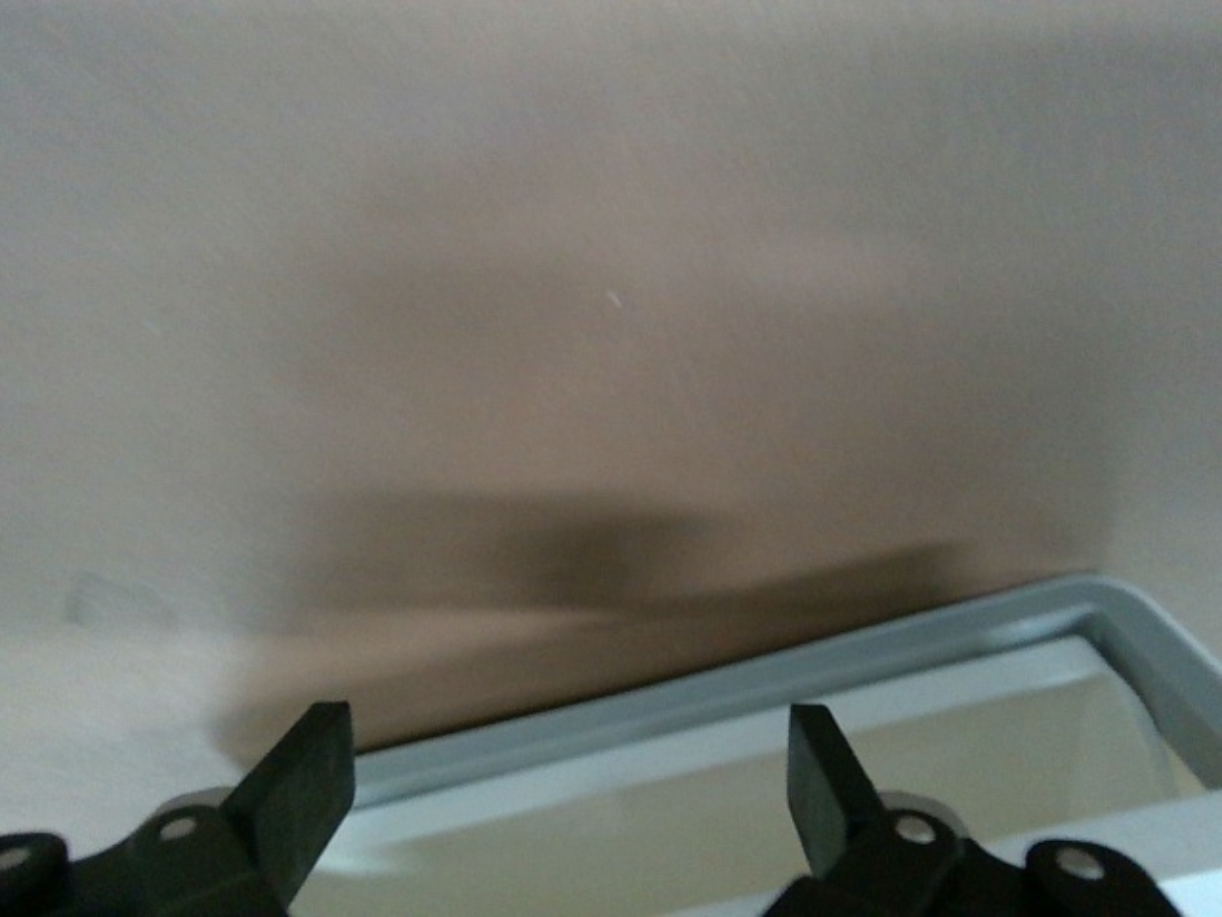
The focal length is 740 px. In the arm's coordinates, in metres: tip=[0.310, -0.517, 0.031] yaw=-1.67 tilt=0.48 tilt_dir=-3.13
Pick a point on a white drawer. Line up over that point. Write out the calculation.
White drawer: at (766, 677)
Spot straight below the gripper: (568, 615)
Offset right in the picture ≈ 0.054 m
Offset up in the picture ≈ -0.020 m
Picture right, in the arm's axes = (cos(yaw), sin(yaw)) = (cos(-1.67), sin(-1.67)) = (-0.099, -0.995)
Picture up, in the arm's axes = (-sin(yaw), cos(yaw)) = (0.995, -0.099)
Move = offset right × picture right + offset up × picture up = 0.054 × (-0.099, -0.995) + (-0.020) × (0.995, -0.099) = (-0.025, -0.052) m
New position = tip + move = (0.310, -0.517) + (-0.025, -0.052) = (0.285, -0.569) m
Length of the move = √((-0.025)² + (-0.052)²) = 0.058 m
Lined up before moving (within 0.02 m)? 0.058 ≥ 0.02, so no
